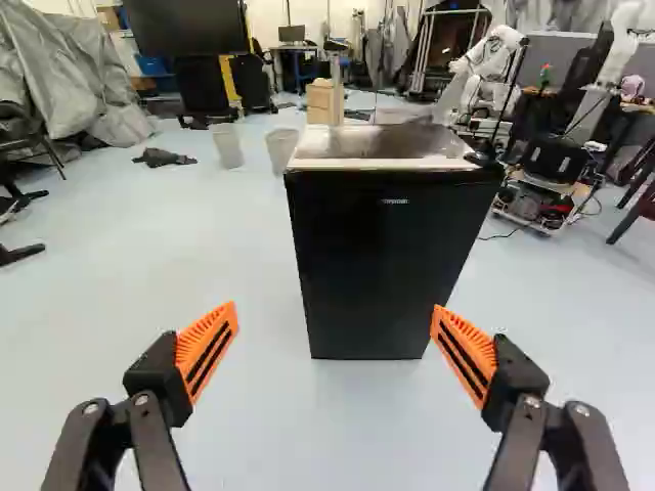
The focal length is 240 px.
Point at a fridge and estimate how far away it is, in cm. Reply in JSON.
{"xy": [379, 266], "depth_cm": 66.5}
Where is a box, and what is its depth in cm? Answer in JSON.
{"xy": [323, 103], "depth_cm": 338.5}
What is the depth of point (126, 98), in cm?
329.1
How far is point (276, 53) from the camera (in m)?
6.220
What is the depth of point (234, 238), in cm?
163.3
